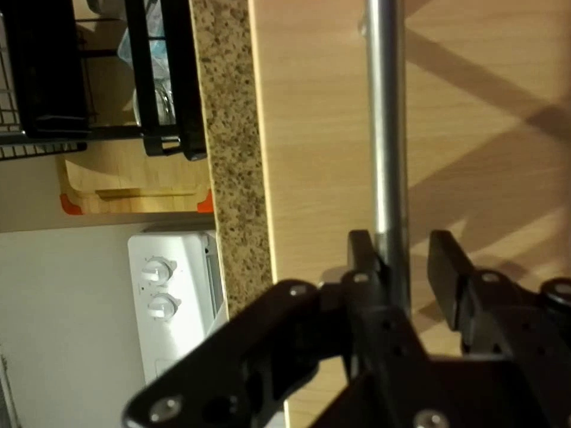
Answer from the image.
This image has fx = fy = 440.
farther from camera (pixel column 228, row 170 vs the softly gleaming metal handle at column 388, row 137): Pixel column 228, row 170
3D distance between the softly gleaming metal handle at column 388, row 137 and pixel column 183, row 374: 9.3 centimeters
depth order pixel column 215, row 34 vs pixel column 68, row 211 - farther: Pixel column 68, row 211
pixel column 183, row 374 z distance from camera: 9.0 centimeters
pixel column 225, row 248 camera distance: 26.6 centimeters
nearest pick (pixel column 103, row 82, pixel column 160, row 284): Pixel column 103, row 82
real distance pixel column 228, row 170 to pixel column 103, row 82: 57.7 centimeters
